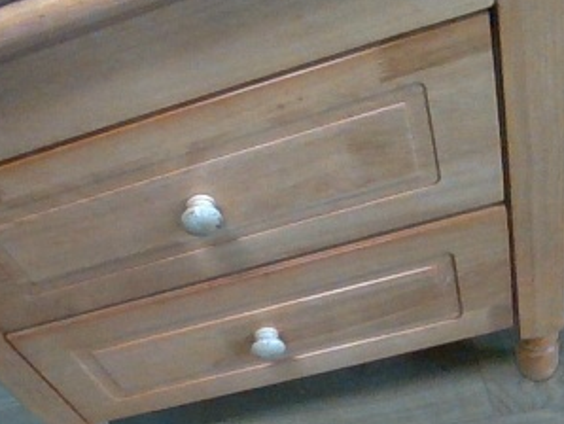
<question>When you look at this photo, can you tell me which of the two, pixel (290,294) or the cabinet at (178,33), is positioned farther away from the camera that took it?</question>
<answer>pixel (290,294)</answer>
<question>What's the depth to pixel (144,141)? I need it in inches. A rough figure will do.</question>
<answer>17 inches</answer>
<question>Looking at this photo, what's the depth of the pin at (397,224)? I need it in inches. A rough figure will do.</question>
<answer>can't see any pin</answer>
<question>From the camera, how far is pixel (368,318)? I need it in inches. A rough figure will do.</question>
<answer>23 inches</answer>
